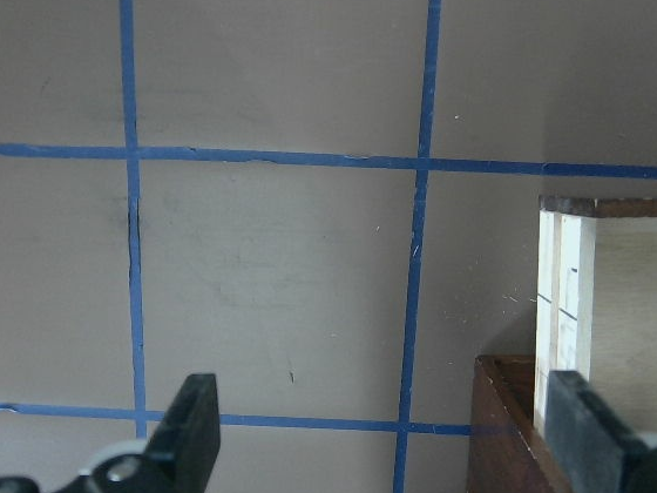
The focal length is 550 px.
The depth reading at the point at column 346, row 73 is 433 mm.
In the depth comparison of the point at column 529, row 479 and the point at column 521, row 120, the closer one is the point at column 529, row 479.
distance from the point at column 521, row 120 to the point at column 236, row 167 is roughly 233 mm
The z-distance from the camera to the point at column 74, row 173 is 458 mm.
